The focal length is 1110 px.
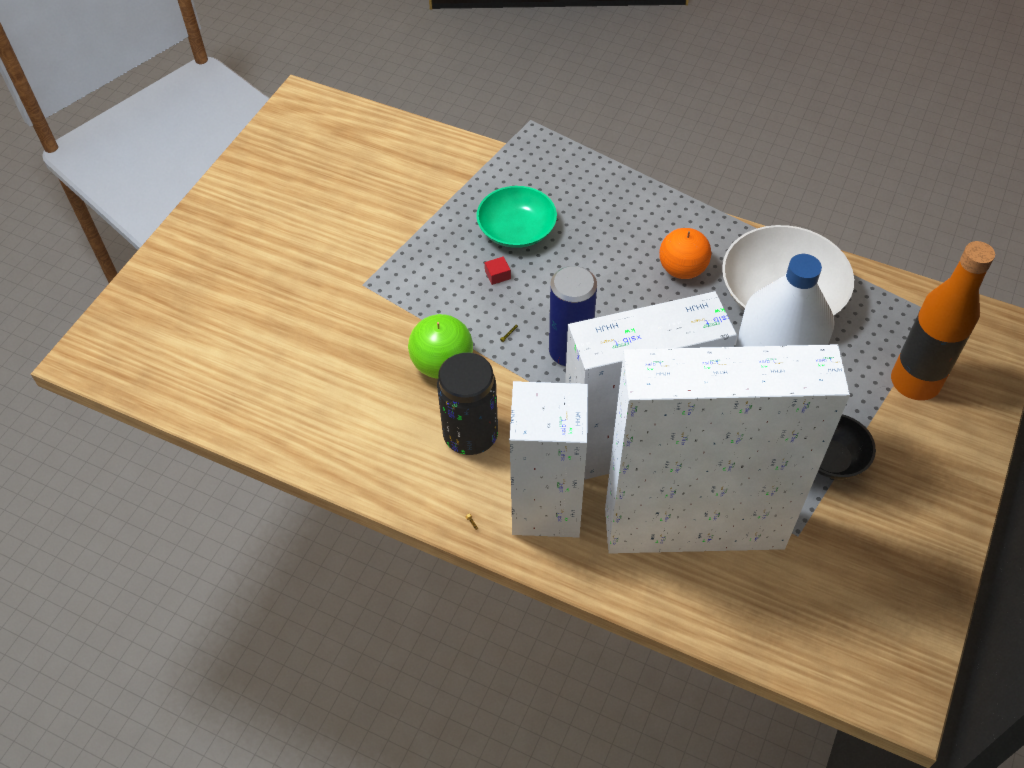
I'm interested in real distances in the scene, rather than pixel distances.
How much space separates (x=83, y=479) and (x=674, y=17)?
2059 mm

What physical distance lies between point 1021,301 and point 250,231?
1910mm

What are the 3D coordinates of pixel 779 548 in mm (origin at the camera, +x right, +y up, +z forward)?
(291, -179, 1213)

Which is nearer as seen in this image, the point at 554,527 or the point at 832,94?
the point at 554,527

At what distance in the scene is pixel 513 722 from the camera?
2064 millimetres

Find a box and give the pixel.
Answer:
[719, 445]

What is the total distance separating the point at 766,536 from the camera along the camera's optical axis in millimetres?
1189

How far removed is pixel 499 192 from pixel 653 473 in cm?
56.4

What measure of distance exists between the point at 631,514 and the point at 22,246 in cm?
214.2

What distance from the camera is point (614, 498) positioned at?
44.37 inches

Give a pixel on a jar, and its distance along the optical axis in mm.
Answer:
[468,403], 1202 mm

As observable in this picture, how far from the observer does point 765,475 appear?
1081 millimetres

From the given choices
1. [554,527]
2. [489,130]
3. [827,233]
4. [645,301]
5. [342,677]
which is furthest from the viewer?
[489,130]

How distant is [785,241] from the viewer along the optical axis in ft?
4.689

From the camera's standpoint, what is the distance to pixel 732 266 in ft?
4.617

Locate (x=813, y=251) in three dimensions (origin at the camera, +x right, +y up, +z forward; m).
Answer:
(0.385, 0.169, 1.421)

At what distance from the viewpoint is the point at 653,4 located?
128.18 inches

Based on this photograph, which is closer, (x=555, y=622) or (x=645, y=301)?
(x=645, y=301)

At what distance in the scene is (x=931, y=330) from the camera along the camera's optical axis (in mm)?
1229
